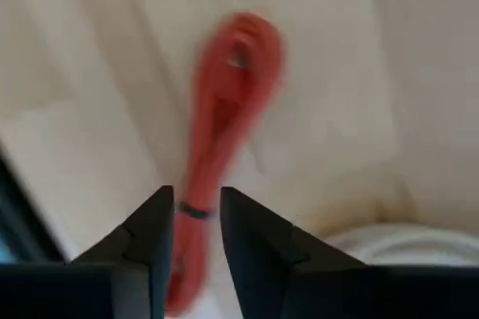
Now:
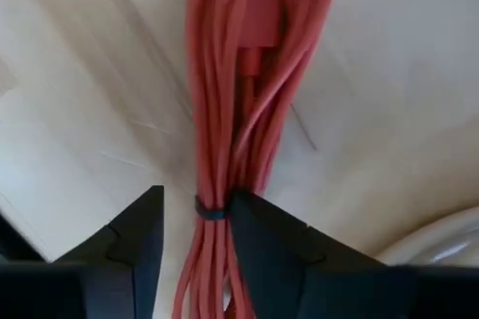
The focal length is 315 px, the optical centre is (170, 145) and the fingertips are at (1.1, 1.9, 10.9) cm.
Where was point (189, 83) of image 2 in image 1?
[192, 115]
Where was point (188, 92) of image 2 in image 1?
[189, 121]
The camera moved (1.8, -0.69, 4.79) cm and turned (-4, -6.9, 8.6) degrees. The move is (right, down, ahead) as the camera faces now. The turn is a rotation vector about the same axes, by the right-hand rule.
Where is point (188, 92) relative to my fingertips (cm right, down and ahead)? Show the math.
Match in image 1: (189, 121)
Lens distortion: small
Without the rotation = (189, 121) rotated by (4, 6.9, -8.6) degrees = (222, 93)
Disparity in x = 222 - 188 = 34 px
Pixels from centre = 222 - 170 = 52 px
Depth = (focal length * move right - pixels from centre * move ahead) / disparity = (315 * 1.8 - 52 * 4.79) / 34 = (567 - 249.08) / 34 = 317.92 / 34 = 9.4 cm
Right of the camera = (x - centre x) * depth / focal length = (188 - 170) * 9.4 / 315 = 0.5 cm
Down from the camera = (y - centre y) * depth / focal length = (92 - 145) * 9.4 / 315 = -1.6 cm
Offset = (right, down, depth) - fingertips = (0.5, -1.6, 9.4) - (1.1, 1.9, 10.9) = (-0.6, -3.5, -1.5) cm
If I closed now, would that point be between the fingertips? no
